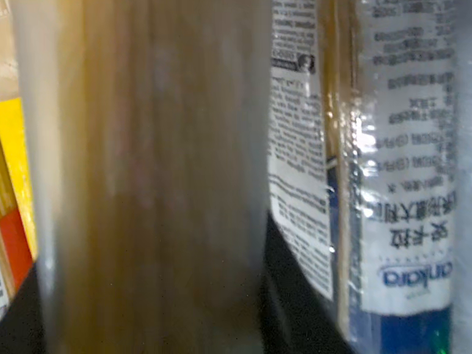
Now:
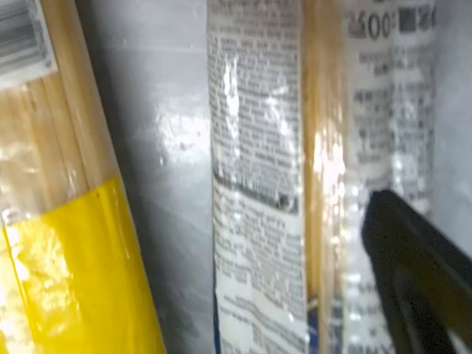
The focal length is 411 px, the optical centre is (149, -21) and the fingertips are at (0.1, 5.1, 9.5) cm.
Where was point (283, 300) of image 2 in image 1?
[305, 163]
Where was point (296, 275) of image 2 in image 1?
[315, 134]
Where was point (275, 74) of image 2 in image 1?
out of view
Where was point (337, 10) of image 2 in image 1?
out of view
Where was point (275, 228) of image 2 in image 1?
[294, 90]
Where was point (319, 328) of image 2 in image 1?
[338, 187]
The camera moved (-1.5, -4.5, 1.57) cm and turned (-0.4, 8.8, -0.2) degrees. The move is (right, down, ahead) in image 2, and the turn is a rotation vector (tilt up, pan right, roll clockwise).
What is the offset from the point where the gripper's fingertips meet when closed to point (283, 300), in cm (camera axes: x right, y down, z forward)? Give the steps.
Match in image 1: (305, 163)
Lens distortion: small
With the camera's turn undone = (305, 163) rotated by (0.4, -8.8, 0.2) degrees = (235, 152)
Parallax in y = 152 - 300 = -148 px
Pixels from centre = 152 - (-21) = 173 px
Depth = (focal length · move down - pixels from centre · move ahead) / parallax = (411 · (-4.5) - 173 · 1.57) / (-148) = (-1849.5 - 271.61) / (-148) = -2121.11 / (-148) = 14.3 cm
Right of the camera ≈ 4.6 cm
Down from the camera ≈ 10.4 cm
From the fingertips = (right, down, depth) - fingertips = (4.6, 10.4, 14.3) - (0.1, 5.1, 9.5) = (4.5, 5.3, 4.8) cm
Would the fingertips close on that exact spot? no
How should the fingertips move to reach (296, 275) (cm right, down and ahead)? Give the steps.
Match in image 1: (315, 134)
Lens distortion: small
With the camera's turn undone = (315, 134) rotated by (0.4, -8.8, 0.2) degrees = (245, 124)
Parallax in y = 124 - 275 = -151 px
Pixels from centre = 124 - (-21) = 145 px
Depth = (focal length · move down - pixels from centre · move ahead) / parallax = (411 · (-4.5) - 145 · 1.57) / (-151) = (-1849.5 - 227.65) / (-151) = -2077.15 / (-151) = 13.8 cm
Right of the camera ≈ 4.9 cm
Down from the camera ≈ 9.3 cm
From the fingertips = (right, down, depth) - fingertips = (4.9, 9.3, 13.8) - (0.1, 5.1, 9.5) = (4.8, 4.2, 4.3) cm
Would the fingertips close on that exact spot? no
